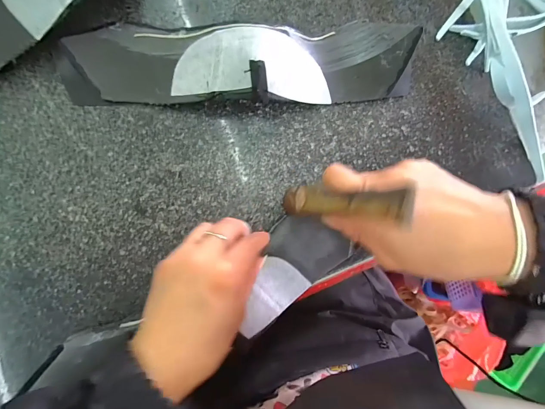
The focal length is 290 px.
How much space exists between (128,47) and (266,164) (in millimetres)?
165

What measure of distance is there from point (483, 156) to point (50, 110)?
426 millimetres

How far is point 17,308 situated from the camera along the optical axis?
0.785 feet

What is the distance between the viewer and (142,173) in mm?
261

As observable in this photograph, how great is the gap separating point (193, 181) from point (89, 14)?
18.3 cm

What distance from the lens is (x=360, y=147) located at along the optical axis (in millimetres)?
290

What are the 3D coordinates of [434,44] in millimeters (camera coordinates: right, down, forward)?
(174, -172, 309)

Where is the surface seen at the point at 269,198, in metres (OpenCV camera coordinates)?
(-0.003, -0.006, 0.274)

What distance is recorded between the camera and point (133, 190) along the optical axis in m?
0.258

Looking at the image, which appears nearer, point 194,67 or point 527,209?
point 527,209

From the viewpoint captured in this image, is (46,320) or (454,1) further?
(454,1)

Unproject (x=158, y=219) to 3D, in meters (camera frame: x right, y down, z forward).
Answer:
(-0.103, 0.014, 0.260)

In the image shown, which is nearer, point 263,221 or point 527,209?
point 527,209

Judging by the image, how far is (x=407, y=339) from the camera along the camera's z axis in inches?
14.72

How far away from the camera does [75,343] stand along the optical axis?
0.237 metres

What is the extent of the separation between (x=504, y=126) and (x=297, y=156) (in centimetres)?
23.3

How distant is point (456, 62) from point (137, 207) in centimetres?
36.0

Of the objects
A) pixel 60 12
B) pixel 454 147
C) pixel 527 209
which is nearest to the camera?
pixel 527 209

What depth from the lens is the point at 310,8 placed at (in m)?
0.293

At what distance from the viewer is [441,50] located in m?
0.309

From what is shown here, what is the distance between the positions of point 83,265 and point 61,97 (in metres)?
0.151

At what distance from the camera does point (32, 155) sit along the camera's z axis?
24.9cm

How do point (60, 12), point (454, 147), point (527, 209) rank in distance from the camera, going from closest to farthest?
1. point (527, 209)
2. point (60, 12)
3. point (454, 147)
